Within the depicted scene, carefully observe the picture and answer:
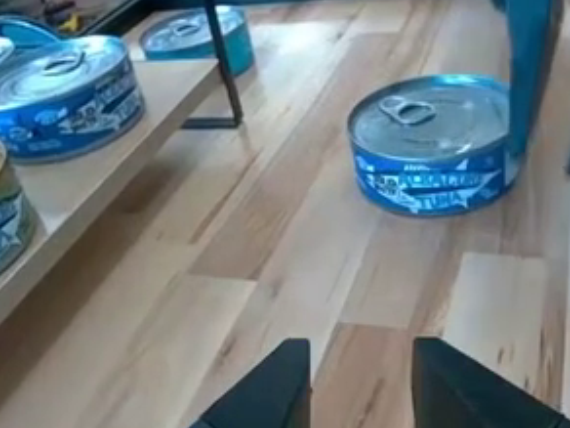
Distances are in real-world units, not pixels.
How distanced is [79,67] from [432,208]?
19.6 centimetres

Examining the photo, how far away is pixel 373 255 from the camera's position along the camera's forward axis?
28.8 centimetres

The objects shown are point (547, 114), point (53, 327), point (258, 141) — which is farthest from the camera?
point (258, 141)

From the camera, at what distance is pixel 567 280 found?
0.248m

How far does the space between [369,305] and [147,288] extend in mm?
109

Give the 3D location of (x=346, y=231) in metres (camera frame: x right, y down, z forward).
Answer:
(0.030, 0.009, 0.306)

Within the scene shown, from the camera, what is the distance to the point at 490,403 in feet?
0.251

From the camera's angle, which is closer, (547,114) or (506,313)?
(506,313)

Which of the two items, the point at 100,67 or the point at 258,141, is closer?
the point at 100,67

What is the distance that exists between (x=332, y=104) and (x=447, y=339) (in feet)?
0.724

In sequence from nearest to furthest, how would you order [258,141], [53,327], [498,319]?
[498,319] < [53,327] < [258,141]

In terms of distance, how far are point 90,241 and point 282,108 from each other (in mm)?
158

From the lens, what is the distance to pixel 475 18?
489 mm

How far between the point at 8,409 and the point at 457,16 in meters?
0.418

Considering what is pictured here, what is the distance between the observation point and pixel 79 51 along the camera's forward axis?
0.358 m

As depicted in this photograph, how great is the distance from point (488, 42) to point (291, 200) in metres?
0.213

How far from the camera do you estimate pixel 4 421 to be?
25.1 cm

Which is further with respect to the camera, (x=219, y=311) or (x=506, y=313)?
(x=219, y=311)

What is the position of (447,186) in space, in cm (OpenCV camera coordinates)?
(7.5, -1.2, 28.9)

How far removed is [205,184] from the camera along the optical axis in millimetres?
371

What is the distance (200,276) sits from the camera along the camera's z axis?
30.1 cm

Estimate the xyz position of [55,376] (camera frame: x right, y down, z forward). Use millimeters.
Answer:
(-96, 68, 266)

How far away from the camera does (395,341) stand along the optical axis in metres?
0.242
